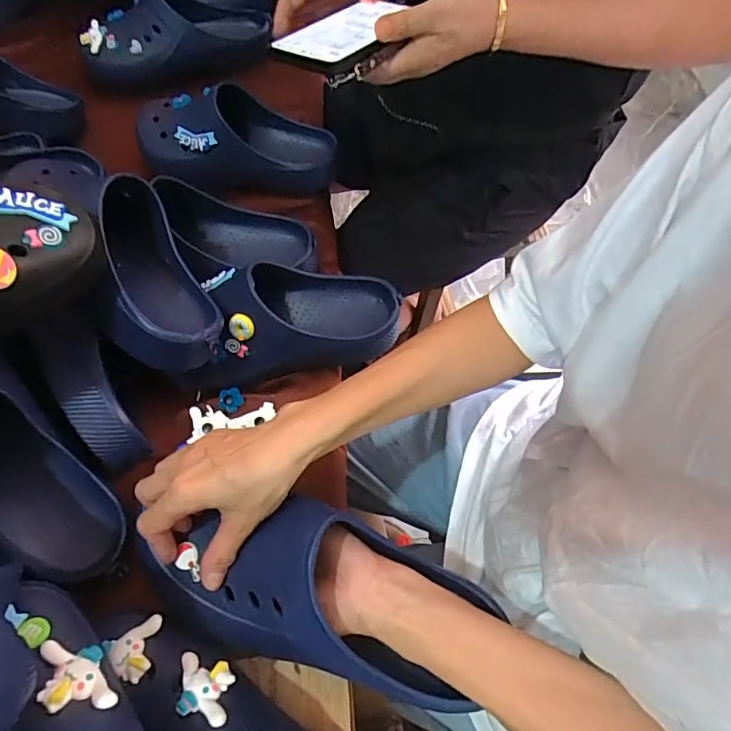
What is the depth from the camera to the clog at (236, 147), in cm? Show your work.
Edges: (136, 133), (337, 145)
Real size across the line of sight: about 25.0 cm
Apparent size = sqrt((337 - 136)^2 + (145 - 133)^2) = 201 px
Focal length: about 510 px
Distance = focal length * real size / apparent size = 510 * 25.0 / 201 = 63.4 cm
